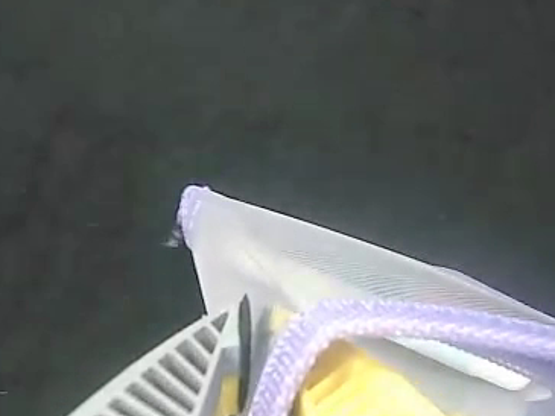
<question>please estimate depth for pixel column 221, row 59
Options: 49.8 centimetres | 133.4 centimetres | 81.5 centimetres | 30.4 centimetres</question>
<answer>30.4 centimetres</answer>
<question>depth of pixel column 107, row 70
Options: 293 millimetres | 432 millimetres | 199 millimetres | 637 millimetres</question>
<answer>293 millimetres</answer>
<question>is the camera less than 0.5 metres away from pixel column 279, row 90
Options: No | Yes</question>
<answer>Yes</answer>
